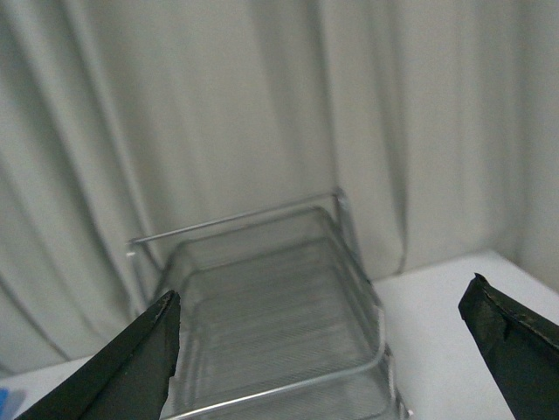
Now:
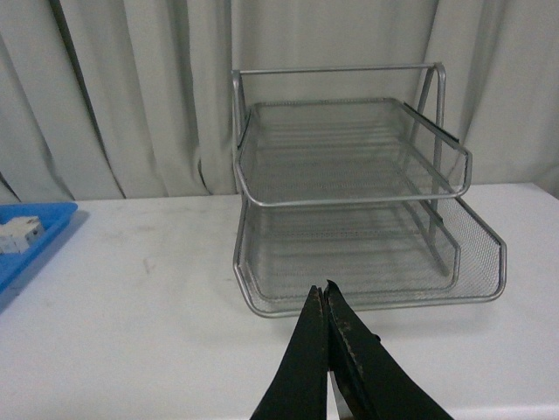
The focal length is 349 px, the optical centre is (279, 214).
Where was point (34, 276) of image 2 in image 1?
out of view
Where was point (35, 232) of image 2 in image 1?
out of view
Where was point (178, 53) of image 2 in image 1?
[85, 218]
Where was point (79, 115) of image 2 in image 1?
out of view
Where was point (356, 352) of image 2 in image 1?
on the gripper
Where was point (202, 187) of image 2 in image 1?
hidden
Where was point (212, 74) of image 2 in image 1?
[123, 232]
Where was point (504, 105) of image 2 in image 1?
[433, 190]
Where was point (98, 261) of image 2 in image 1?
out of view
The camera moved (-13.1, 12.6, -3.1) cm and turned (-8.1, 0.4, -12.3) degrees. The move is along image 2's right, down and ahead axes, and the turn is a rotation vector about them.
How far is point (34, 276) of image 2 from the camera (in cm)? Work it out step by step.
In image 1: out of view, so can't triangulate
Depth by eye ≈ 52.2 cm
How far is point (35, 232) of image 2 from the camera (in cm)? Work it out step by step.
In image 1: out of view, so can't triangulate
Depth by eye ≈ 56.8 cm
